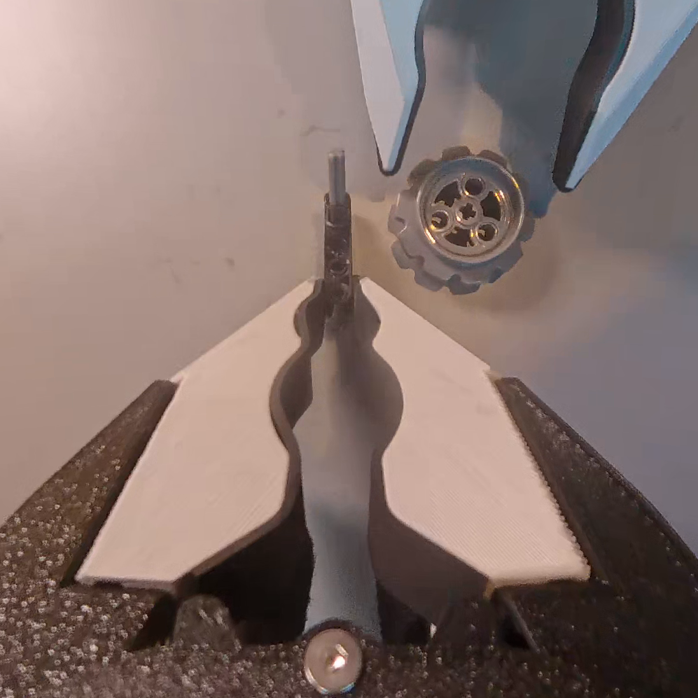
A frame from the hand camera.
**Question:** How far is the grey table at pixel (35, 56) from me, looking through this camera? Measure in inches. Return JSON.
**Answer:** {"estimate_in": 6.1}

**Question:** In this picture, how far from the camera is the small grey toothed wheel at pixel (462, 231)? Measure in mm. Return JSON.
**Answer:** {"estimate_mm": 150}

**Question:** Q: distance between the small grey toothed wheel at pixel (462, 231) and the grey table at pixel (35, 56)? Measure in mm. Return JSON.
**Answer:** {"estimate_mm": 140}

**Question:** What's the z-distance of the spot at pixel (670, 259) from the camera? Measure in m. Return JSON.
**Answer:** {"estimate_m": 0.158}

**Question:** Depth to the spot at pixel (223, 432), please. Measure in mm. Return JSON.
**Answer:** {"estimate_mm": 85}

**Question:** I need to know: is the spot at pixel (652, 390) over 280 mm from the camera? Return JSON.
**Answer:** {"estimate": false}

